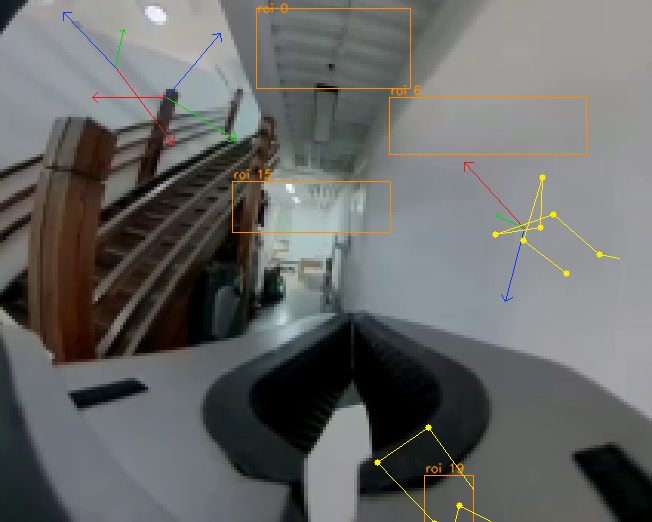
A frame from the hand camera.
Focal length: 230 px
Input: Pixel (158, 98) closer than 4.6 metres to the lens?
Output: yes
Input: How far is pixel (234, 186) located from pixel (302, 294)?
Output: roughly 2.43 metres
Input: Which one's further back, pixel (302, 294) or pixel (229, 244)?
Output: pixel (302, 294)
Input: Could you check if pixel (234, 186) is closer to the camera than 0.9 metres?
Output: no
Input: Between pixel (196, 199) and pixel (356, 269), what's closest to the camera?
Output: pixel (196, 199)
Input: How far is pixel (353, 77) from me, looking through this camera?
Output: roughly 1.70 metres
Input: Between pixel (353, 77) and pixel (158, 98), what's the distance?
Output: roughly 2.45 metres
